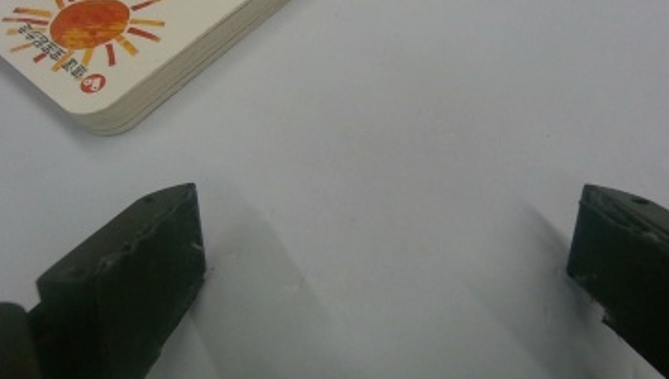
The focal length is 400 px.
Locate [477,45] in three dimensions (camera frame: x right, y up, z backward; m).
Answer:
(0.047, 0.047, -0.128)

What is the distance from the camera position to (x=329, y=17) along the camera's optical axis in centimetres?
13.6

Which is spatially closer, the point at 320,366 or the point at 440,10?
the point at 320,366

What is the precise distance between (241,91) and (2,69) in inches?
3.07

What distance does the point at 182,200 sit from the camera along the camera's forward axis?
0.076 meters

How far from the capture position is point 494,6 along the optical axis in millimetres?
136

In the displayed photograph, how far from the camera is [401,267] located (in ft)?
0.323

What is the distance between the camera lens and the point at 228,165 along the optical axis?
0.368 ft

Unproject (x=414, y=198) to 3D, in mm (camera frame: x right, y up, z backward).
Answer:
(21, -2, -106)

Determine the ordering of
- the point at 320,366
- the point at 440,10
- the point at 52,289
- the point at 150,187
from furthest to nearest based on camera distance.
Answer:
the point at 440,10
the point at 150,187
the point at 320,366
the point at 52,289

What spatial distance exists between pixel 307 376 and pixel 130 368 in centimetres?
3.9

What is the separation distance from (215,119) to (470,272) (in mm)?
82

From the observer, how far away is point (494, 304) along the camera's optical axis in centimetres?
9.4

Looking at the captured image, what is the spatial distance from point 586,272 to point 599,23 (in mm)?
99

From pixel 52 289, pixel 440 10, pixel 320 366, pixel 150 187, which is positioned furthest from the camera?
pixel 440 10

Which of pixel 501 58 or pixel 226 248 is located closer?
pixel 226 248

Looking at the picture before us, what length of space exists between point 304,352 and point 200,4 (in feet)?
0.348

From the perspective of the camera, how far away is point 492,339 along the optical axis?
91 millimetres

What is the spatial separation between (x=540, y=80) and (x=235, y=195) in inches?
3.86

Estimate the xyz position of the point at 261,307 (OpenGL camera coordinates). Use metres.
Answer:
(-0.017, -0.028, -0.096)

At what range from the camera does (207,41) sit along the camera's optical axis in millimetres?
122

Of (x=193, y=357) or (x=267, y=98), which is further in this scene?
(x=267, y=98)

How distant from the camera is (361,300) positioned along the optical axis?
0.095 metres
